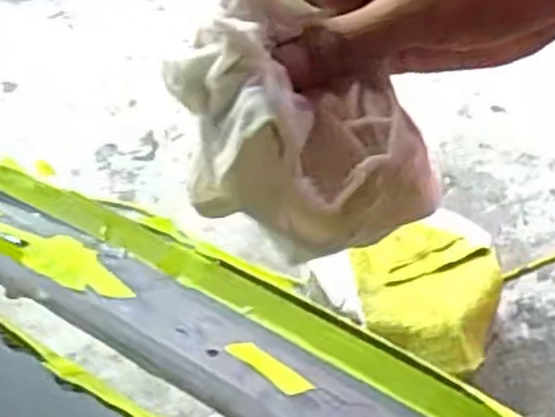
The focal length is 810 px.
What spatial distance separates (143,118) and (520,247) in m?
0.885

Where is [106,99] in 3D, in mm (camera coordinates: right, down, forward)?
(-393, -252, 1910)

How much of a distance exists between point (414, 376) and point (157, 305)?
139 millimetres

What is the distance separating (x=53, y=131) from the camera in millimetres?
1843

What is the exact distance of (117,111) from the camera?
1885 millimetres

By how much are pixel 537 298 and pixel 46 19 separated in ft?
4.930

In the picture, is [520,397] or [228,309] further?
[520,397]

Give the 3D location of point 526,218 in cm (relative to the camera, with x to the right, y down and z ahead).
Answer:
(48.4, 1.9, 154.3)

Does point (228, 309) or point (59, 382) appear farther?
point (228, 309)

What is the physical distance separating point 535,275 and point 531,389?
0.231 metres

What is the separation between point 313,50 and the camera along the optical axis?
29.8 cm

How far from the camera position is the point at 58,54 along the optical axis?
2096 millimetres

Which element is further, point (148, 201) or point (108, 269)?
point (148, 201)

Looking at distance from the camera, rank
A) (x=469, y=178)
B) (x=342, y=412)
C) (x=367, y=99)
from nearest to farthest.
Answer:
(x=367, y=99) < (x=342, y=412) < (x=469, y=178)

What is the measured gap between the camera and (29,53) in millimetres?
2102

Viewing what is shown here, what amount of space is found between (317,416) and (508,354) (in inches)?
40.63

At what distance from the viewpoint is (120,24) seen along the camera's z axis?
7.023ft

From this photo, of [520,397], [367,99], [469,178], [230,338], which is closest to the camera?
[367,99]

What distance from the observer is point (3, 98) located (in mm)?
1975

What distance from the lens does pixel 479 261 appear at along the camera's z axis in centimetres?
120.4

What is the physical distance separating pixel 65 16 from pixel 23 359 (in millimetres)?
2017

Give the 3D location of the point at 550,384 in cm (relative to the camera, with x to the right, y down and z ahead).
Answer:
(43.5, 28.1, 127.5)

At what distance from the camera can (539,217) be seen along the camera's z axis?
1541 mm
